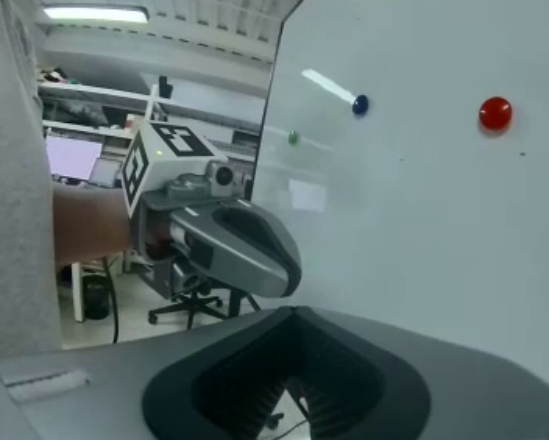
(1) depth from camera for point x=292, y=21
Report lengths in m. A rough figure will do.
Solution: approx. 0.59m
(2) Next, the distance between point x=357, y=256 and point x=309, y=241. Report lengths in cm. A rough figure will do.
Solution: approx. 12cm
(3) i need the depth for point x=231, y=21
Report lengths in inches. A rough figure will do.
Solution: approx. 82in
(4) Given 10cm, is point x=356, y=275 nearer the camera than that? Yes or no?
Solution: no
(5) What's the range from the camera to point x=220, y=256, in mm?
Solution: approx. 163mm
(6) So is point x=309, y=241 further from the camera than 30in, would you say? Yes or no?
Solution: no
